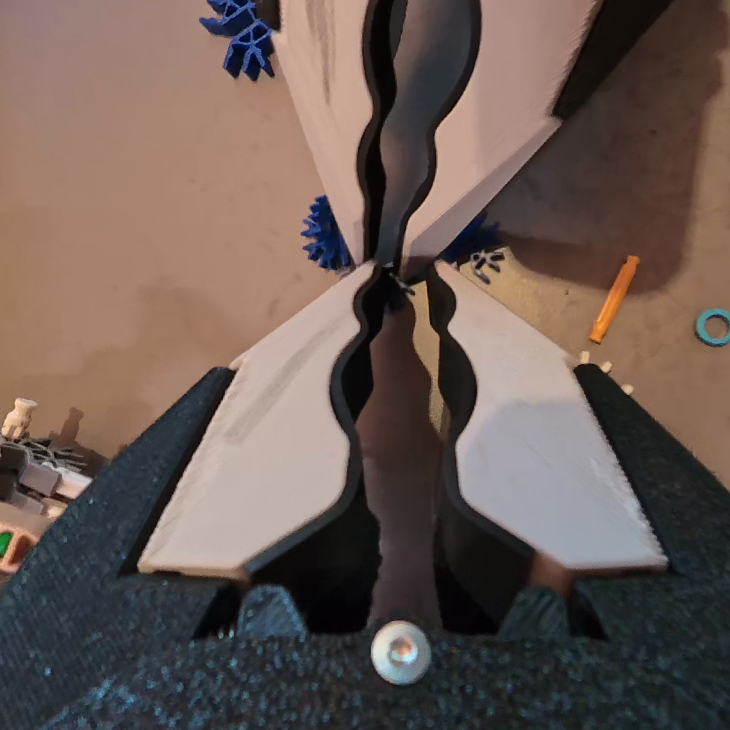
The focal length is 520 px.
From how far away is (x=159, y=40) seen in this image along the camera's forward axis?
7.22 inches

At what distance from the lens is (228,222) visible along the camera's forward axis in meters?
0.17

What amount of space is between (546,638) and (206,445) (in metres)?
0.05

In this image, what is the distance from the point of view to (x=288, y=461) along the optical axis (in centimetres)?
8.0

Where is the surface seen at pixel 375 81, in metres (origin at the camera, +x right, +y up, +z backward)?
(0.003, 0.062, -0.107)

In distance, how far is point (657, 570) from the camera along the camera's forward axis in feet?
0.20

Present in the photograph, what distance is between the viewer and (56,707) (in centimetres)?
5.7

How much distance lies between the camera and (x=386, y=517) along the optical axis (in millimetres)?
154

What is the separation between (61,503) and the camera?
0.515ft

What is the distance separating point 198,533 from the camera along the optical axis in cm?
7.1

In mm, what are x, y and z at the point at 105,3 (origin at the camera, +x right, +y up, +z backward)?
(-95, 135, -191)

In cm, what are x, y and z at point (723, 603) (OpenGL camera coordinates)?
(4.2, -2.7, -5.8)

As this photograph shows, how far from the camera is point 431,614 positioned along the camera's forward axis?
0.15m
